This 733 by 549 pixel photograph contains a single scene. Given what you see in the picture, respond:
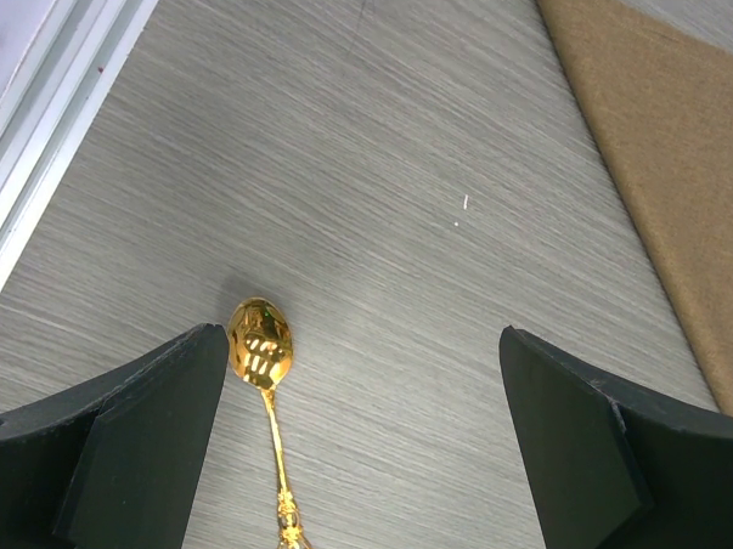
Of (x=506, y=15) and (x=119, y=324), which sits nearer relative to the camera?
(x=119, y=324)

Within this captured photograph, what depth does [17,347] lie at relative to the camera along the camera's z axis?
0.294 meters

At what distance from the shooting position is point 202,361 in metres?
0.127

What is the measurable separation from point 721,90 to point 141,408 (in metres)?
0.486

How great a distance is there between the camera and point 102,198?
0.987ft

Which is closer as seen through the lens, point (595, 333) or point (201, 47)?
point (201, 47)

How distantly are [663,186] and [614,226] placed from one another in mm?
52

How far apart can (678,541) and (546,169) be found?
33.1cm

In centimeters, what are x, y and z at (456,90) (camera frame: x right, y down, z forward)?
(6.6, -13.4, 34.6)

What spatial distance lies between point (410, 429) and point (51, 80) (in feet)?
1.113

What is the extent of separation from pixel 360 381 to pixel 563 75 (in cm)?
27.9

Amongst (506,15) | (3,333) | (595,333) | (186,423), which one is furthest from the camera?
(595,333)

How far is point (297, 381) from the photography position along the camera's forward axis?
330 mm

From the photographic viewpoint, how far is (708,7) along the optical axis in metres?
0.387

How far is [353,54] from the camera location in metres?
0.329

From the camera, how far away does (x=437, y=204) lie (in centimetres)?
34.6

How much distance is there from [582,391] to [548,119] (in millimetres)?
320

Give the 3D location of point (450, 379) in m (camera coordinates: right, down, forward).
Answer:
(0.062, 0.078, 0.353)

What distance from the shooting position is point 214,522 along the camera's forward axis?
1.055ft

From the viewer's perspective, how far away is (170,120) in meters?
0.307

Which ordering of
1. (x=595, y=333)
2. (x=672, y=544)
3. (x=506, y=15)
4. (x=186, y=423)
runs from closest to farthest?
(x=672, y=544)
(x=186, y=423)
(x=506, y=15)
(x=595, y=333)

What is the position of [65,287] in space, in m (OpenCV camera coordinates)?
(-0.188, 0.008, 0.298)

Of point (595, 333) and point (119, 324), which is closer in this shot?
point (119, 324)
